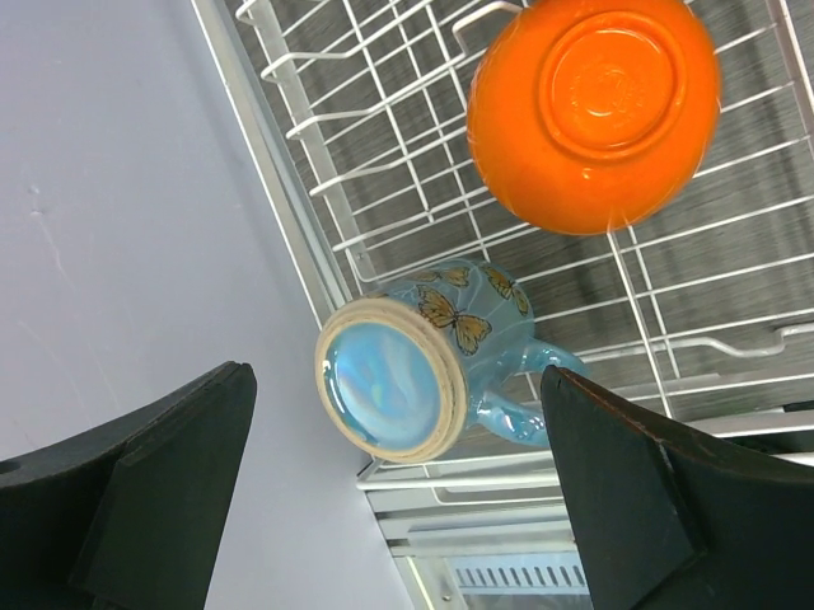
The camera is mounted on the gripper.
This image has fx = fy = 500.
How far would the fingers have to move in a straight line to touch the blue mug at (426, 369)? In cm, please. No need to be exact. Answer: 7 cm
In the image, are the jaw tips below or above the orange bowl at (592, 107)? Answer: below
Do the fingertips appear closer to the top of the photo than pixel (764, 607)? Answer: yes
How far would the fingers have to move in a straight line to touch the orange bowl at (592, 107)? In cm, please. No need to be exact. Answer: 13 cm
